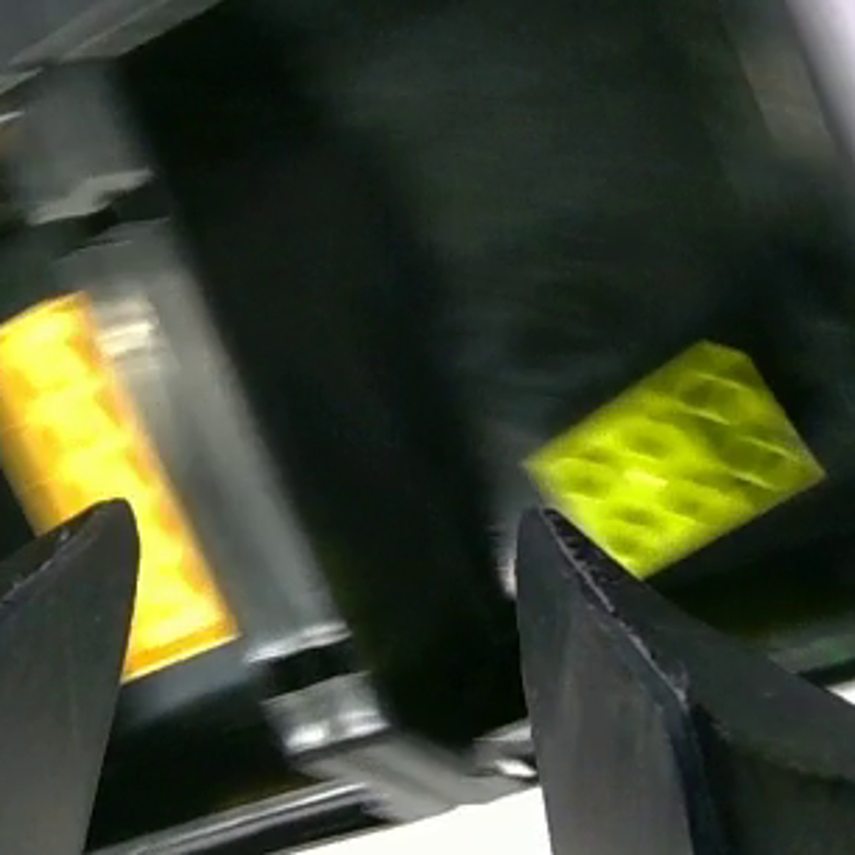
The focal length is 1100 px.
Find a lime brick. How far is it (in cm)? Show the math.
Location: (674, 454)
Edges: (624, 394), (720, 539)
Apparent size = √((720 − 624)² + (539 − 394)²) = 174 px
Real size ≈ 3.7 cm
Depth = focal length × real size ÷ apparent size = 1100 × 3.7 ÷ 174 = 23.4 cm
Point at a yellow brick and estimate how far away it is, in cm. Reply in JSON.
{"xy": [88, 473], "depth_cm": 27.8}
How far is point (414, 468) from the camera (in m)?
0.256
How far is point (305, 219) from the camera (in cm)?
24.4
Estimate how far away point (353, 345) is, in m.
0.250
